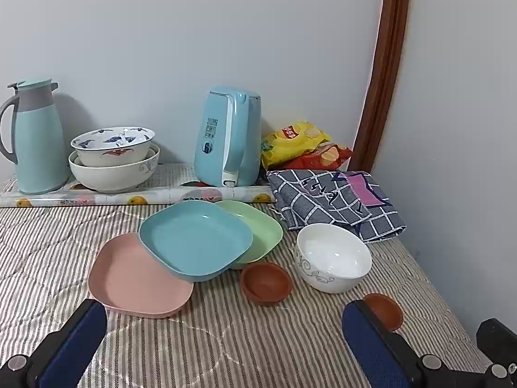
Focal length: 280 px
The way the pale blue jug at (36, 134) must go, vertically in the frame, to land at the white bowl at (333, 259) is down.
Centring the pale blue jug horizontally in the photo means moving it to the right.
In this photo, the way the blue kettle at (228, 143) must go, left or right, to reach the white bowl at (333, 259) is right.
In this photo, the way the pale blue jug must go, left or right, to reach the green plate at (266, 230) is right.
